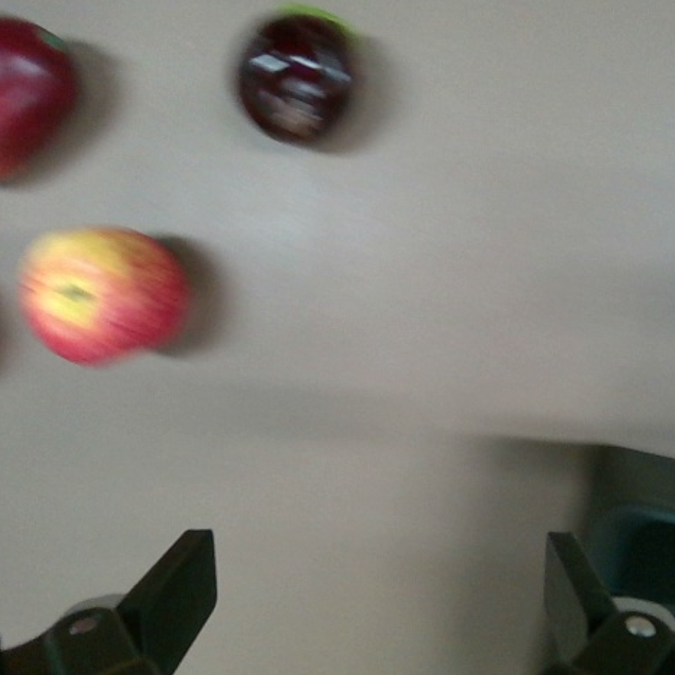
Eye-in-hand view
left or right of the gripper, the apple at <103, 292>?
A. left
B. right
A
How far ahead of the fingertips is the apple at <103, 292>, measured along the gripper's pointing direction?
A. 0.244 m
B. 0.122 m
B
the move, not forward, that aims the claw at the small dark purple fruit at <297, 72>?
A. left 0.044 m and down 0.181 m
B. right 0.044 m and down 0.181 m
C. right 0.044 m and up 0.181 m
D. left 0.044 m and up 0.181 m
D
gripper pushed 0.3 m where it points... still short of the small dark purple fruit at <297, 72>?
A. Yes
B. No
B
